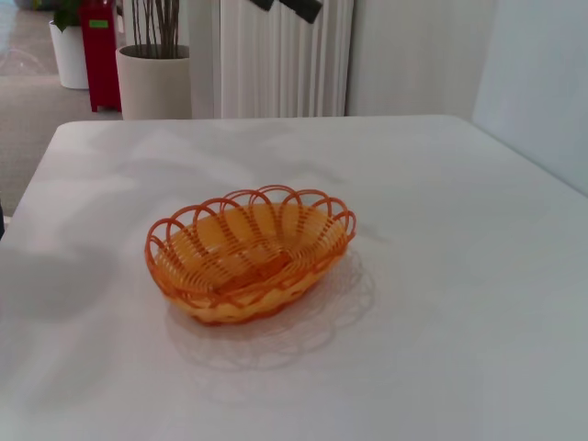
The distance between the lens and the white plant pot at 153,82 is 239.4 centimeters.
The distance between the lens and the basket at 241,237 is 46.1 centimeters.
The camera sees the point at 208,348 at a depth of 36.6 centimeters.
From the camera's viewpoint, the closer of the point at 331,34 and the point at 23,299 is the point at 23,299.
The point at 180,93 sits 241.7 centimeters from the camera.
